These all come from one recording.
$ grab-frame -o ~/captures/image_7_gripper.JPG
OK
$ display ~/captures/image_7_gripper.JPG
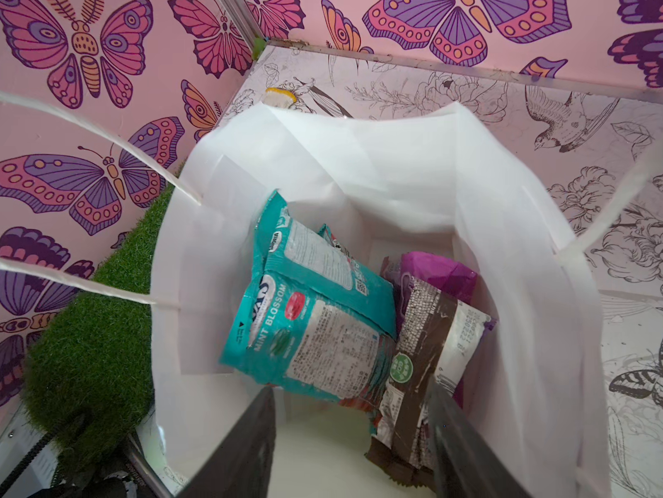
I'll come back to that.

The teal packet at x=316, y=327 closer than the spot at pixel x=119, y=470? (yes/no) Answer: Yes.
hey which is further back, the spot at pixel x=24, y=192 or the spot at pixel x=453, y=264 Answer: The spot at pixel x=24, y=192.
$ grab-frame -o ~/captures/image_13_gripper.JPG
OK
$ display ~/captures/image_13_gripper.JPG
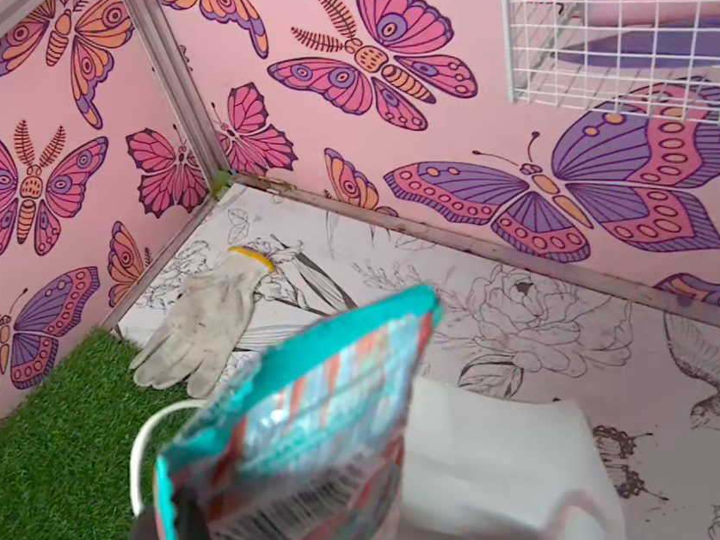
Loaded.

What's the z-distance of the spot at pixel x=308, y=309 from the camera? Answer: 706 millimeters.
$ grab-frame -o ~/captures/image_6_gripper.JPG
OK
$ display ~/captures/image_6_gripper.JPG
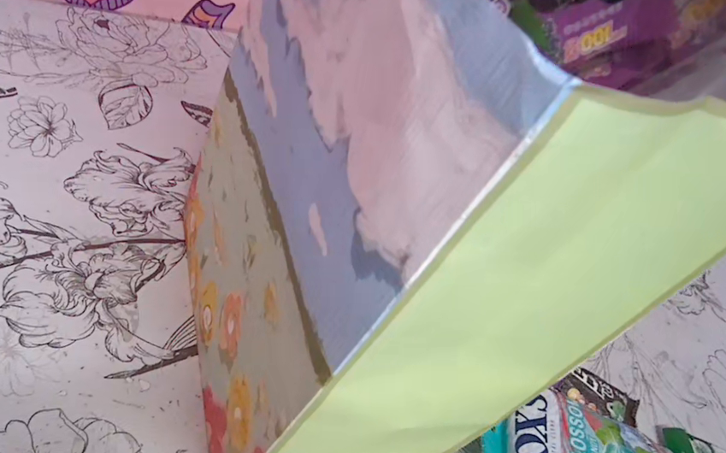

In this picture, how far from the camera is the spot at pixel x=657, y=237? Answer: 200 millimeters.
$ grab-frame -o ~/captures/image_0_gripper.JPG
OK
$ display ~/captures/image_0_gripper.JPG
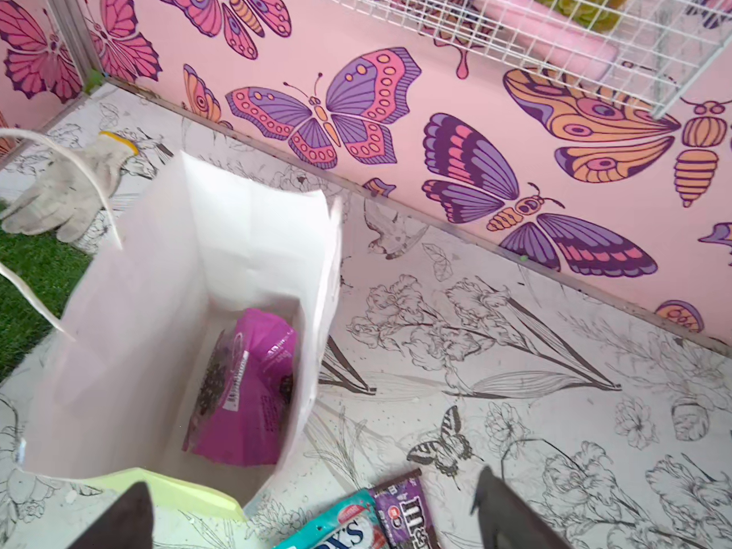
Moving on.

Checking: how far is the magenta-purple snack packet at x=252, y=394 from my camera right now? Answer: 320 millimeters.
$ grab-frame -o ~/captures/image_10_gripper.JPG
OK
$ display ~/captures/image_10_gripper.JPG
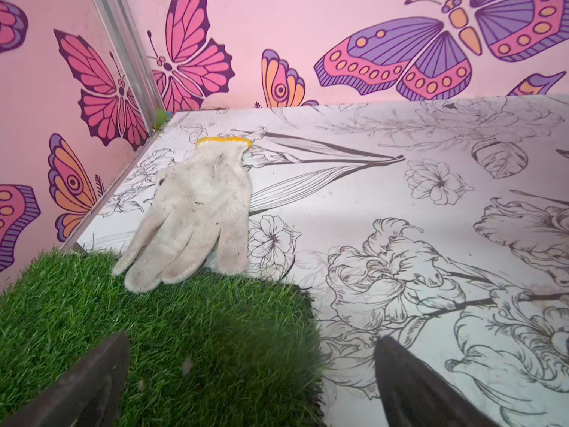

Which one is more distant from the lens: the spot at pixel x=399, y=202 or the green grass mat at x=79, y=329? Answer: The spot at pixel x=399, y=202.
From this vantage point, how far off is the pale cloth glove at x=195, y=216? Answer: 250 millimeters.
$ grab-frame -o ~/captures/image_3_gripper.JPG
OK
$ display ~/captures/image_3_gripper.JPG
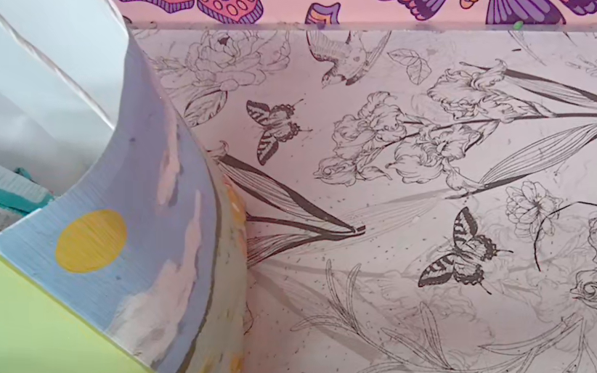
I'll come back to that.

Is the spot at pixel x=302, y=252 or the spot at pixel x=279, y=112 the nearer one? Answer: The spot at pixel x=302, y=252.
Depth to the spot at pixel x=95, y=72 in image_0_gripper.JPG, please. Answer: 676 millimeters.
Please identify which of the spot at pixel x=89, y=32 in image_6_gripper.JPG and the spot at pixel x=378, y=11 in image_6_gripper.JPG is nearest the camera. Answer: The spot at pixel x=378, y=11 in image_6_gripper.JPG.
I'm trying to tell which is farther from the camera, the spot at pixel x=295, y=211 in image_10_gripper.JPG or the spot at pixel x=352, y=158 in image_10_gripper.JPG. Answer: The spot at pixel x=352, y=158 in image_10_gripper.JPG.
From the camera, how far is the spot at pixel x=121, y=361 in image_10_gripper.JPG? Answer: 87 millimeters.
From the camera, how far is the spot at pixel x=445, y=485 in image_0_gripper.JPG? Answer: 456 millimeters.
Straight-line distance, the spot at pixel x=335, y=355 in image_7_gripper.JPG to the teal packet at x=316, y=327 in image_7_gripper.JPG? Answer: 24 millimeters.
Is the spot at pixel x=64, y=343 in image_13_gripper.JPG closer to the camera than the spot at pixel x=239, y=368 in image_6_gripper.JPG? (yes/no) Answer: No.
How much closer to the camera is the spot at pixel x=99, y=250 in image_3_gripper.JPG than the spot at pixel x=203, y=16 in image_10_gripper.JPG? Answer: 94 millimeters.
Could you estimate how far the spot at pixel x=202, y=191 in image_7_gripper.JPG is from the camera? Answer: 178 millimeters.
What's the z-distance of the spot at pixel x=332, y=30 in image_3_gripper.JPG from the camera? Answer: 658 millimeters.
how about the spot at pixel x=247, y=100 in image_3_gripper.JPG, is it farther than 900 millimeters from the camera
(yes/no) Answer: No.
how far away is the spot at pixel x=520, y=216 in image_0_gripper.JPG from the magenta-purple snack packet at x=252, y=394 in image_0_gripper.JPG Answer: 478 millimeters.
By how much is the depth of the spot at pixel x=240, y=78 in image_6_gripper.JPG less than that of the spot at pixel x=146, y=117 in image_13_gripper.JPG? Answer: 469 millimeters.
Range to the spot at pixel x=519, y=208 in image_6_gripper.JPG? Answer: 162 millimeters.
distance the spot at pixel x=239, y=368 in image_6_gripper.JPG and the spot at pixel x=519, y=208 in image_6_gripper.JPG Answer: 180 millimeters.
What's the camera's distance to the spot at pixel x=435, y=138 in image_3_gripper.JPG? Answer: 518 millimeters.
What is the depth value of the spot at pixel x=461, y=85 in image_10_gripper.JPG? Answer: 388 millimeters.
